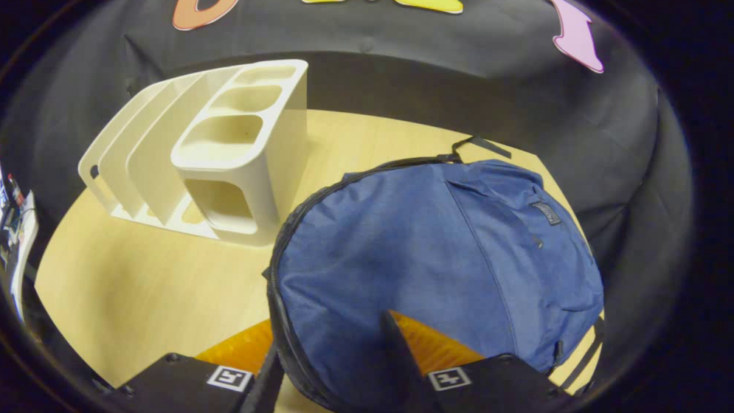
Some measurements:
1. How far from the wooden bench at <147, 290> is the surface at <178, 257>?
9.0 cm
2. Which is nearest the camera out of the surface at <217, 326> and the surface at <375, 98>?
the surface at <217, 326>
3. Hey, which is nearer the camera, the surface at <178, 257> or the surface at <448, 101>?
the surface at <178, 257>
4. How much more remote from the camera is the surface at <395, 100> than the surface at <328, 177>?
15.1 cm
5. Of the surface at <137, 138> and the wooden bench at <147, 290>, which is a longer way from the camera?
the surface at <137, 138>
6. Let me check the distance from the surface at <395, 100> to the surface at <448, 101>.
13.3 cm
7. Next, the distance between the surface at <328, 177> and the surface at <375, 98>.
31.7 cm
